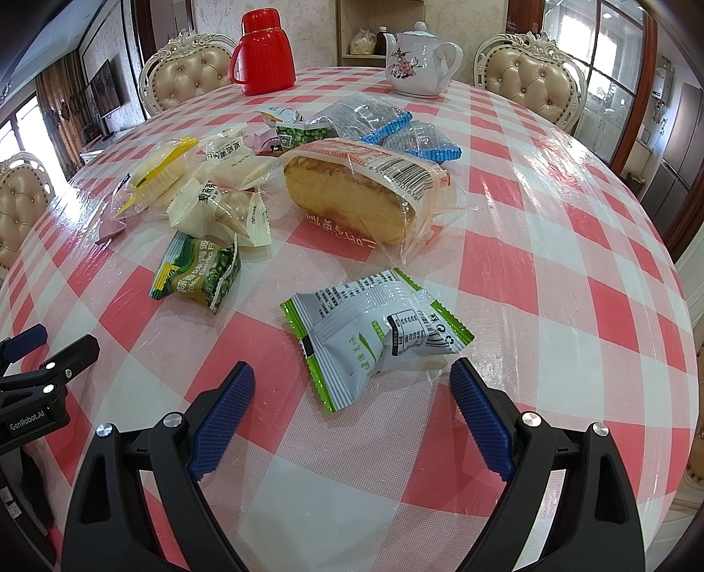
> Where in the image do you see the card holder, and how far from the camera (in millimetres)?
I'd need a view that shows the card holder, and this one doesn't.
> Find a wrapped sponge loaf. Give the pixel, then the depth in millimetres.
[361, 193], 144 millimeters
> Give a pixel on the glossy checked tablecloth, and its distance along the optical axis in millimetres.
[549, 273], 155 millimeters
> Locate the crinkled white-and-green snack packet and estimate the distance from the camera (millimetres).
[376, 336], 101 millimeters
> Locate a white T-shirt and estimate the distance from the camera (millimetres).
I don't see a white T-shirt.
